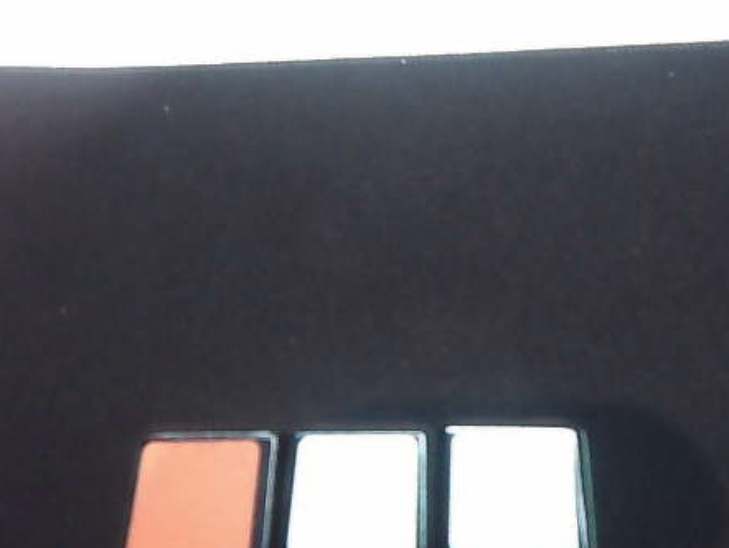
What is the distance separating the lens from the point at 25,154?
0.704ft

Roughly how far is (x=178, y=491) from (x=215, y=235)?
104mm

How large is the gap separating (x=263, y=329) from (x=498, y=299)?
0.054m

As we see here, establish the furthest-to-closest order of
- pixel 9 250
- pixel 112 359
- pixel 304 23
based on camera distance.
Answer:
pixel 304 23
pixel 9 250
pixel 112 359

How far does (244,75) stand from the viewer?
213mm

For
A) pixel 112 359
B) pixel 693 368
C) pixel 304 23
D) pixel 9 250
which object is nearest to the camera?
pixel 693 368

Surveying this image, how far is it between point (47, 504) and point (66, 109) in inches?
4.32

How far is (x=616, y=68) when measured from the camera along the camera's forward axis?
7.44 inches

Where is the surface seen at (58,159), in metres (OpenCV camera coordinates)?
(-0.081, -0.030, 0.211)

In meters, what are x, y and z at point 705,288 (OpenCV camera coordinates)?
(0.074, 0.003, 0.157)

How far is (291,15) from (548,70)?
0.078 m

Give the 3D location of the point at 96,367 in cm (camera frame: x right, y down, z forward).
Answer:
(-6.1, 2.2, 17.9)

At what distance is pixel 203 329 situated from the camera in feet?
0.582

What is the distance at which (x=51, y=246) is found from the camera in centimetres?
19.8

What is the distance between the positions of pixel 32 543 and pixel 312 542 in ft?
0.324

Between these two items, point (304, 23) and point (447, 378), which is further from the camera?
point (304, 23)

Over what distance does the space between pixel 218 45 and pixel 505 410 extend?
137 mm

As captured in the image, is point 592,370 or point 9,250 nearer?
point 592,370

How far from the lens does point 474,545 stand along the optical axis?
0.289ft

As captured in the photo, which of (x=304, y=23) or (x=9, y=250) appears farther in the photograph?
(x=304, y=23)

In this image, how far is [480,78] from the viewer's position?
196mm

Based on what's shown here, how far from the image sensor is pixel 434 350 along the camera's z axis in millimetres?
163

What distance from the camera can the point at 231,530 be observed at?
9.0 centimetres
